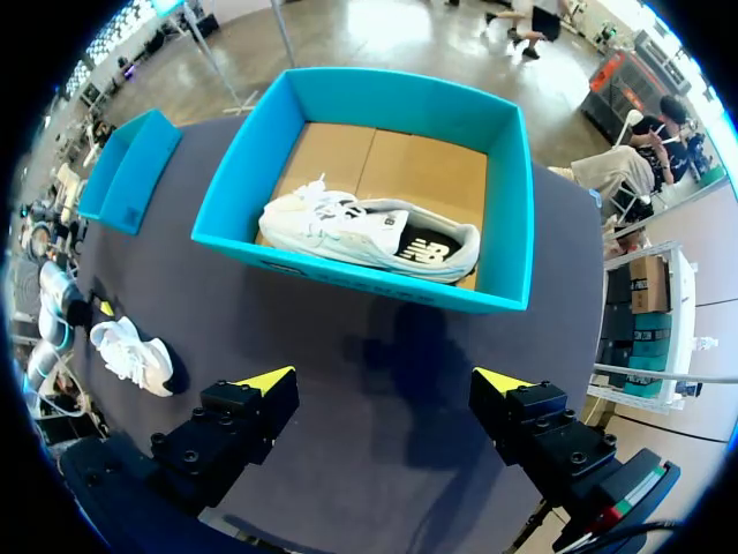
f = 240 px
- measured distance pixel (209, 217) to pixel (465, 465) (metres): 0.526
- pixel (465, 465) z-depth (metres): 0.310
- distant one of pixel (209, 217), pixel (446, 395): pixel (446, 395)
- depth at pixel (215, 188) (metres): 0.224
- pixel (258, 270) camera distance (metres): 0.349
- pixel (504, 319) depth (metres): 0.346
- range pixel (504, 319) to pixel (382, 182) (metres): 0.290
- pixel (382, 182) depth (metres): 0.366
